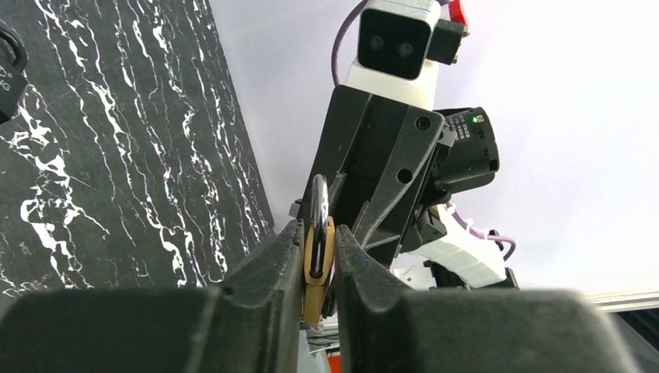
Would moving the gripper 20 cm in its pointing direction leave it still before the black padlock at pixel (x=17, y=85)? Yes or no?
No
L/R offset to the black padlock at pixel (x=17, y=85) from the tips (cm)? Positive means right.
-26.2
